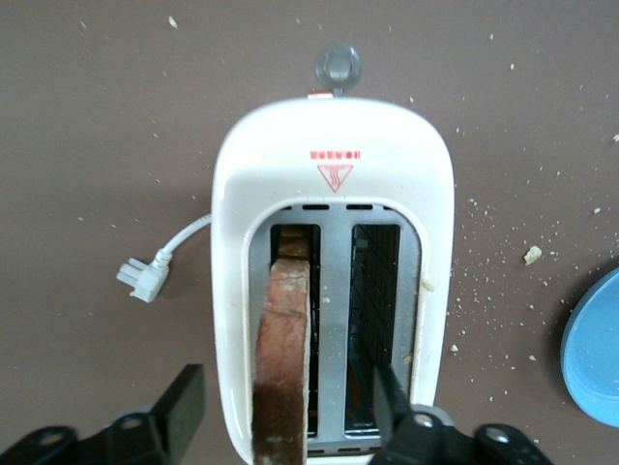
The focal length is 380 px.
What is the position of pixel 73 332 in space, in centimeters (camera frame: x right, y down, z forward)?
(-23.2, 9.3, 36.1)

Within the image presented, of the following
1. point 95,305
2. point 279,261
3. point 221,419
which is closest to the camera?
point 279,261

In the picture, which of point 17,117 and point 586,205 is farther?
point 586,205

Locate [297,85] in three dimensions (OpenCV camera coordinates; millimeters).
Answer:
(-13, -129, 319)

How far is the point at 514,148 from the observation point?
0.344 meters

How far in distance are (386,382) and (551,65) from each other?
1.100 ft

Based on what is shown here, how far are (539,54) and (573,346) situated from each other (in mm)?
288

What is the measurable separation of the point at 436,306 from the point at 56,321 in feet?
1.155

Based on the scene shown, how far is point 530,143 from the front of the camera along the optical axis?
34.4 cm

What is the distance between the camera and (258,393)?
12.9 centimetres

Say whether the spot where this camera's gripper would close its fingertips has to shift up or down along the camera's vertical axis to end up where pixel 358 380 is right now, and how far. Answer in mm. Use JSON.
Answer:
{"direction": "down", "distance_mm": 23}

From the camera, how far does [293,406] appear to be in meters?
0.127

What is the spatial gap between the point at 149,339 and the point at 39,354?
10.9 centimetres

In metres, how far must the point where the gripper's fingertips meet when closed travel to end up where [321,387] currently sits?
0.055

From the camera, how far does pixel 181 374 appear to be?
0.470 ft

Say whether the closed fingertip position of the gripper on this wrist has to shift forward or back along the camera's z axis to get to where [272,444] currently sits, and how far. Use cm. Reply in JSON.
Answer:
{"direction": "back", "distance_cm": 3.7}

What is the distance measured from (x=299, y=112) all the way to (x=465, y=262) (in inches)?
10.32

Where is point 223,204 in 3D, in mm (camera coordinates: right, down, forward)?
(-43, -15, 179)

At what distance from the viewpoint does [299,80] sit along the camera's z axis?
318 mm

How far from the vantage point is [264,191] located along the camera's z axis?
6.98 inches

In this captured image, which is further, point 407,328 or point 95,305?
point 95,305

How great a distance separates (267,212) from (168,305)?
22.6cm

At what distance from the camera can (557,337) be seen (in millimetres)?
393

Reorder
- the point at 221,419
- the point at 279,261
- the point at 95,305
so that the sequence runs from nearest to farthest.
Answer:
1. the point at 279,261
2. the point at 95,305
3. the point at 221,419

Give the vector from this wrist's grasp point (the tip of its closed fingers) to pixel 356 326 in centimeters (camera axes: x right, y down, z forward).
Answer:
(3.5, -1.0, 5.2)

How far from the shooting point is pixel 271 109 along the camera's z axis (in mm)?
176

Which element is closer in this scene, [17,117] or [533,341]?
[17,117]
